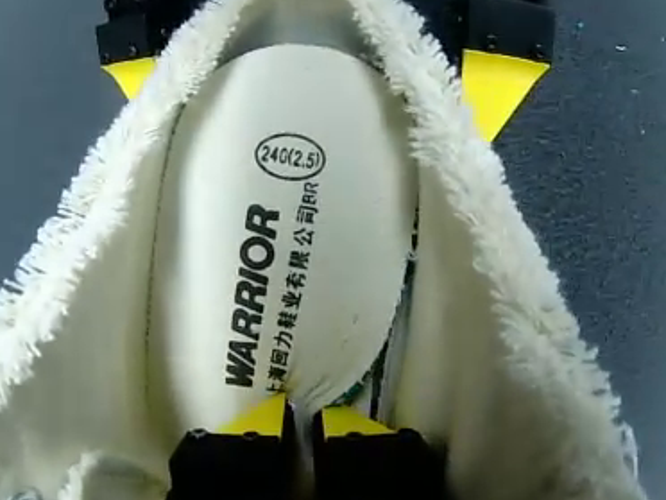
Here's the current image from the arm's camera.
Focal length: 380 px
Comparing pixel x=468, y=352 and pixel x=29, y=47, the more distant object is pixel x=29, y=47.
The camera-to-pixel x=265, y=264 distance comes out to 0.09m.
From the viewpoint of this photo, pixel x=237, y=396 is 0.10m away.
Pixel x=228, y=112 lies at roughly 0.09m from the camera.
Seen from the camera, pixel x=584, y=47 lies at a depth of 0.10m.
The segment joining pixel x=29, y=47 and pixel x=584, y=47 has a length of 0.26m.
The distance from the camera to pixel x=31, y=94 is 0.13m.
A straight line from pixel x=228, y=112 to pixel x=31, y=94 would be 0.13m long.
